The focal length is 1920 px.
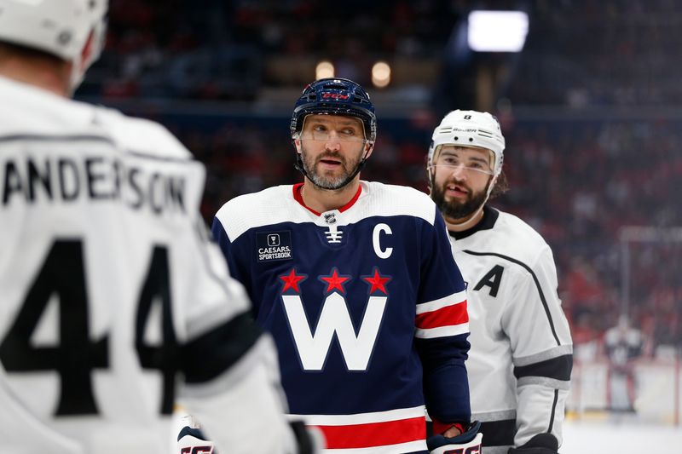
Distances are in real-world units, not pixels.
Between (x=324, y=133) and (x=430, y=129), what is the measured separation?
20583mm

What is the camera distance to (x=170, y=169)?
2176 millimetres

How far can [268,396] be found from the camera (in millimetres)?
2160

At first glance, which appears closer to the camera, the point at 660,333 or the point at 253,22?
the point at 660,333

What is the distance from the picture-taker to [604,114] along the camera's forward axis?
2484 centimetres

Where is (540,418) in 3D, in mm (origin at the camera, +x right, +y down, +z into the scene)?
(548, 528, 5270)

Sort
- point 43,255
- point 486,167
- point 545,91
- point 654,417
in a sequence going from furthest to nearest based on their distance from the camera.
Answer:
point 545,91 > point 654,417 > point 486,167 > point 43,255

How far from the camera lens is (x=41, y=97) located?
203 cm

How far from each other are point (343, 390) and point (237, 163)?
2183cm

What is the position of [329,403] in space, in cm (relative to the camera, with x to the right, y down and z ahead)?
(-3, 39, 428)

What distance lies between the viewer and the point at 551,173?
83.2 feet

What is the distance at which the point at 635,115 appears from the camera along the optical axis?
2462 cm

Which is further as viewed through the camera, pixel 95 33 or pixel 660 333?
pixel 660 333

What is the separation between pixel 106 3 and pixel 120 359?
47cm

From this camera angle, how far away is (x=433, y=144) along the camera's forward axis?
19.8ft

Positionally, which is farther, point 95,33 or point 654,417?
point 654,417

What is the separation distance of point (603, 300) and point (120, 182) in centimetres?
1440

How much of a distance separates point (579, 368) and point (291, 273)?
8.69 meters

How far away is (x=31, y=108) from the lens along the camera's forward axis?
6.59ft

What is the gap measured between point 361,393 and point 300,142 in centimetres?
82

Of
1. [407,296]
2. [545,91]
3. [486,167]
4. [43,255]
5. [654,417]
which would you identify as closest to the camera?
[43,255]

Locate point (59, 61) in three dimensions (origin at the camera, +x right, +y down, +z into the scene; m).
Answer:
(-0.31, -0.18, 2.13)

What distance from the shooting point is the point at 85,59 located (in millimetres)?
2223
